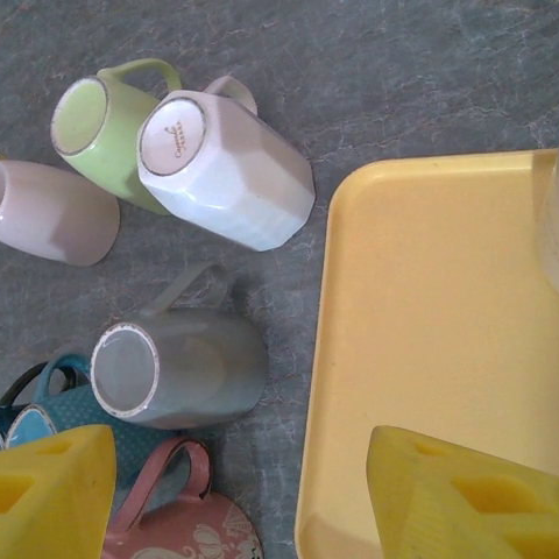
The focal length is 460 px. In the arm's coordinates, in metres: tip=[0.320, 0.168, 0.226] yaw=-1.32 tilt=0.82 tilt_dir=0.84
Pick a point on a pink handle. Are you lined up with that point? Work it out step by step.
Pink handle: at (196, 489)
Going straight down, the gripper lands at: (421, 396)
Offset right in the picture ≈ -0.147 m
Offset up in the picture ≈ -0.067 m
Picture right, in the arm's axes = (cos(yaw), sin(yaw)) = (cos(-1.32), sin(-1.32)) = (0.248, -0.969)
Picture up, in the arm's axes = (-sin(yaw), cos(yaw)) = (0.969, 0.248)
Move = offset right × picture right + offset up × picture up = -0.147 × (0.248, -0.969) + (-0.067) × (0.969, 0.248) = (-0.101, 0.126) m
New position = tip + move = (0.320, 0.168) + (-0.101, 0.126) = (0.219, 0.294) m
Length of the move = √((-0.101)² + 0.126²) = 0.161 m
Lined up (within 0.02 m)? 0.161 ≥ 0.02, so no
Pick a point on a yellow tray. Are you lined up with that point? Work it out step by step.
Yellow tray: at (450, 342)
Going straight down, the gripper lands at: (421, 396)
Offset right in the picture ≈ 0.018 m
Offset up in the picture ≈ 0.030 m
Picture right, in the arm's axes = (cos(yaw), sin(yaw)) = (cos(-1.32), sin(-1.32)) = (0.248, -0.969)
Picture up, in the arm's axes = (-sin(yaw), cos(yaw)) = (0.969, 0.248)
Move = offset right × picture right + offset up × picture up = 0.018 × (0.248, -0.969) + 0.030 × (0.969, 0.248) = (0.034, -0.010) m
New position = tip + move = (0.320, 0.168) + (0.034, -0.010) = (0.354, 0.158) m
Length of the move = √(0.034² + (-0.010)²) = 0.035 m
Lined up (within 0.02 m)? 0.035 ≥ 0.02, so no
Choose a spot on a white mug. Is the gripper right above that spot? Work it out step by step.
White mug: at (214, 163)
Going straight down, the gripper lands at: (421, 396)
Offset right in the picture ≈ -0.076 m
Offset up in the picture ≈ 0.122 m
Picture right, in the arm's axes = (cos(yaw), sin(yaw)) = (cos(-1.32), sin(-1.32)) = (0.248, -0.969)
Picture up, in the arm's axes = (-sin(yaw), cos(yaw)) = (0.969, 0.248)
Move = offset right × picture right + offset up × picture up = -0.076 × (0.248, -0.969) + 0.122 × (0.969, 0.248) = (0.099, 0.104) m
New position = tip + move = (0.320, 0.168) + (0.099, 0.104) = (0.419, 0.272) m
Length of the move = √(0.099² + 0.104²) = 0.144 m
Lined up (within 0.02 m)? 0.144 ≥ 0.02, so no
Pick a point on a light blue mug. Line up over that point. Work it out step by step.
Light blue mug: at (66, 410)
Going straight down, the gripper lands at: (421, 396)
Offset right in the picture ≈ -0.197 m
Offset up in the picture ≈ -0.010 m
Picture right, in the arm's axes = (cos(yaw), sin(yaw)) = (cos(-1.32), sin(-1.32)) = (0.248, -0.969)
Picture up, in the arm's axes = (-sin(yaw), cos(yaw)) = (0.969, 0.248)
Move = offset right × picture right + offset up × picture up = -0.197 × (0.248, -0.969) + (-0.010) × (0.969, 0.248) = (-0.059, 0.188) m
New position = tip + move = (0.320, 0.168) + (-0.059, 0.188) = (0.261, 0.356) m
Length of the move = √((-0.059)² + 0.188²) = 0.197 m
Lined up already (within 0.02 m)? 0.197 ≥ 0.02, so no
